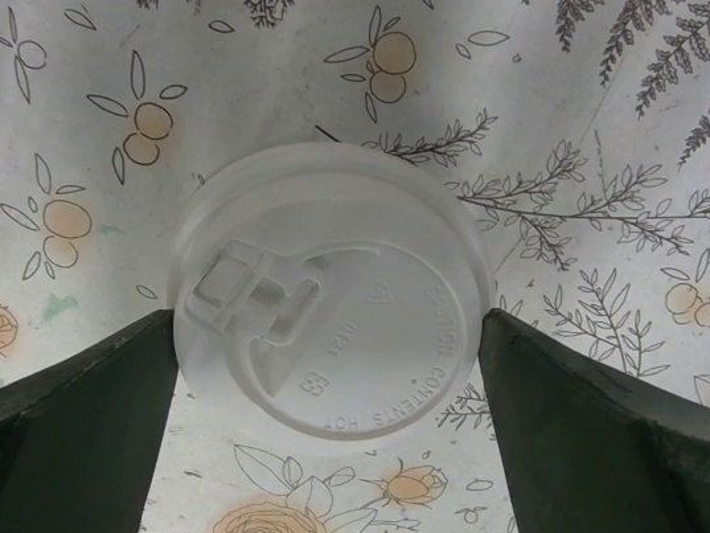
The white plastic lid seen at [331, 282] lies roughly 0.7 in from the fingertips.
